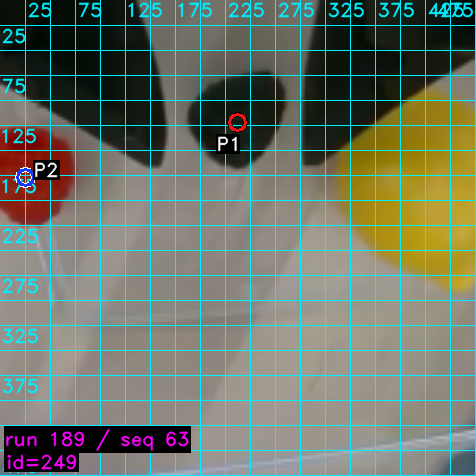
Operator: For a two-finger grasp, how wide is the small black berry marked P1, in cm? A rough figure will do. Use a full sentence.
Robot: The small black berry marked P1 measures 3 centimeters across.
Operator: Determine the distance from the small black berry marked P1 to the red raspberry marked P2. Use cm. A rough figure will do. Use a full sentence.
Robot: From the small black berry marked P1 to the red raspberry marked P2 it is 6 centimeters.
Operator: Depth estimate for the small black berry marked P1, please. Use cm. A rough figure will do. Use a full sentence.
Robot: The depth at the small black berry marked P1 is 13 centimeters.
